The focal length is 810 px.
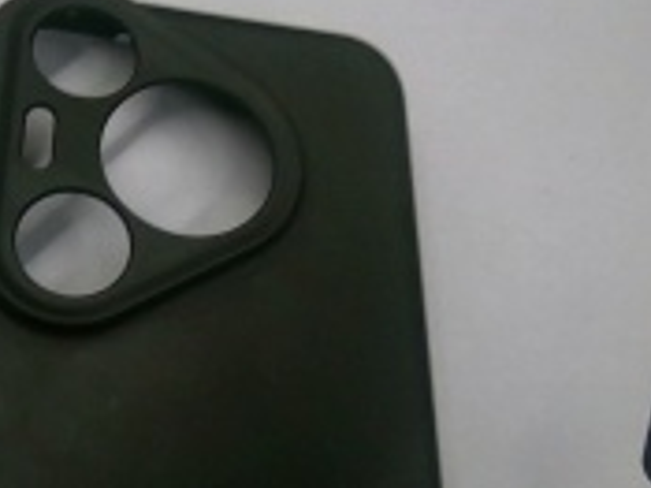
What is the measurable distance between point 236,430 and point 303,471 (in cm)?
1.2

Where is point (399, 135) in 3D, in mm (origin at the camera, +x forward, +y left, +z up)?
(155, -13, 19)

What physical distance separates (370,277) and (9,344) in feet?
0.196

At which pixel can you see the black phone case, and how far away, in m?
(180,419), 0.116 m

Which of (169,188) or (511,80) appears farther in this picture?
(511,80)

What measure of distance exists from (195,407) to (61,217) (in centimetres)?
4.2

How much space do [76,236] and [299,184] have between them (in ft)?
0.127

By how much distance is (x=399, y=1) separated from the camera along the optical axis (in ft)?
0.596

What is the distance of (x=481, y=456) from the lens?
0.470 feet

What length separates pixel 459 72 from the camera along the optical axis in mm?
179

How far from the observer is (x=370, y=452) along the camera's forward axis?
0.413 ft

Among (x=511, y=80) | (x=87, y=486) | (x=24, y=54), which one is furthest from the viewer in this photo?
(x=511, y=80)

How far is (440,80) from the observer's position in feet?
0.578

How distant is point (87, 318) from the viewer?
4.57 inches

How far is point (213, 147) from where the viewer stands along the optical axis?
0.149 m

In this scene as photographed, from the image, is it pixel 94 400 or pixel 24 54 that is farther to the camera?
pixel 24 54

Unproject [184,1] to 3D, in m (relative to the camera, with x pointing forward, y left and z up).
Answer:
(0.162, 0.028, 0.048)

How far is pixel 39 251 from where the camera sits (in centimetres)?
12.9
